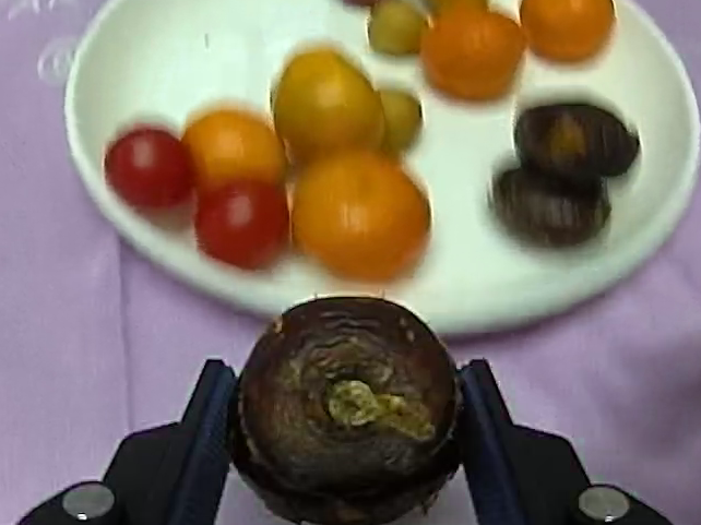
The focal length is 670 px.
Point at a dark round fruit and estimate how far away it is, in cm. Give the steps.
Location: (345, 410)
Edge pixels: (236, 413), (456, 413)
Size in pixels = 456 - 236 = 220 px
True size ~ 3.7 cm
Depth = focal length * true size / size in pixels = 670 * 3.7 / 220 = 11.3 cm
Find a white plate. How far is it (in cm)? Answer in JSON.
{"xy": [206, 26], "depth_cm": 31.2}
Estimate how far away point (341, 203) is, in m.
0.20
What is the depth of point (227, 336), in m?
0.21
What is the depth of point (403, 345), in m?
0.11
